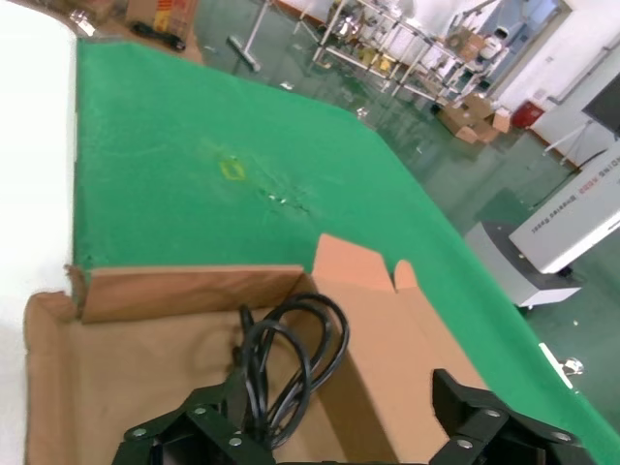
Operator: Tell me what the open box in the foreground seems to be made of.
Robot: Brown cardboard
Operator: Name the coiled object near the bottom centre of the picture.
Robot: It is a coiled black cable.
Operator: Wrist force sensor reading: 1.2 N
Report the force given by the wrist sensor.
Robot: The wrist sensor reads 1.2 N.
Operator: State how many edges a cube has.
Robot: A cube has 12 edges.
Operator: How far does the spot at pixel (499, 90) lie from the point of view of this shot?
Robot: 5877 millimetres
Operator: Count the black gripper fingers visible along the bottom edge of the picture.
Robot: There are two black gripper fingers.
